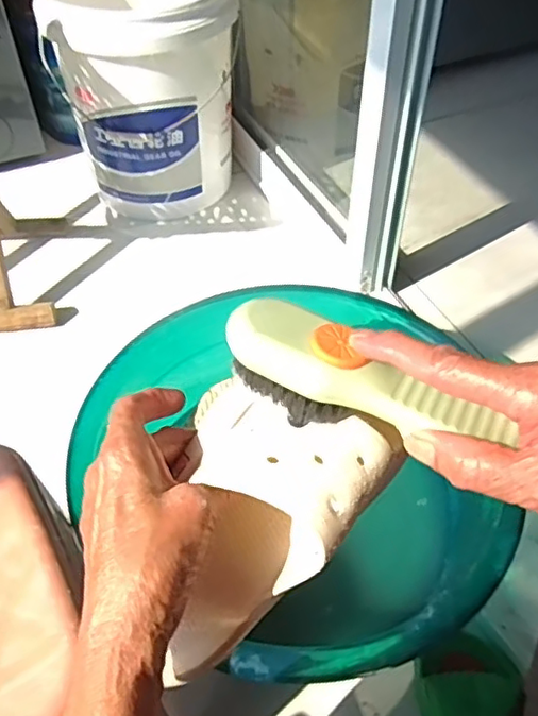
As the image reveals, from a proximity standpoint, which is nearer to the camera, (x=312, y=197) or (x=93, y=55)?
(x=93, y=55)

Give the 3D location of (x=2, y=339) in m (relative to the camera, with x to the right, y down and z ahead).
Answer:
(-0.408, -0.029, 1.008)

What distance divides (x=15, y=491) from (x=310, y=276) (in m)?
0.632

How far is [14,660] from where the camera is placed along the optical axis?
0.422m

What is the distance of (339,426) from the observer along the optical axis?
0.321 m

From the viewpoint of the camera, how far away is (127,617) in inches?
10.25

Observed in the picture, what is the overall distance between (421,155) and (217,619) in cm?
118.6

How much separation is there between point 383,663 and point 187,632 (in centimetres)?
26.1

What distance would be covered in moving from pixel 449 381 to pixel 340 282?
2.485ft

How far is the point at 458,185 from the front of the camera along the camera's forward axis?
1.262 meters

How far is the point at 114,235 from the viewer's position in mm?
1187

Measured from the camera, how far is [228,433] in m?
0.335

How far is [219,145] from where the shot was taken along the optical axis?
46.25 inches

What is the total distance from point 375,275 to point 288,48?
1.465ft

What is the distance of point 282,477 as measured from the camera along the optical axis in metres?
0.302

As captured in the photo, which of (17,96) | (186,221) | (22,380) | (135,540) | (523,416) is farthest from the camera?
(17,96)

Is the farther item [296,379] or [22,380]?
[22,380]

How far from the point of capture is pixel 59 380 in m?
0.957

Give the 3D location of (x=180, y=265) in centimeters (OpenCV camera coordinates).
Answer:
(-15.2, -16.0, 113.1)

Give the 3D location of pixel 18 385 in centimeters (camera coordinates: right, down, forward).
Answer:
(-36.4, 3.9, 95.7)

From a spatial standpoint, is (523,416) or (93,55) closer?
(523,416)

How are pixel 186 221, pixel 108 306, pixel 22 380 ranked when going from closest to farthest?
1. pixel 22 380
2. pixel 108 306
3. pixel 186 221

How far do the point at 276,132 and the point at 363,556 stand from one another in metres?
0.845
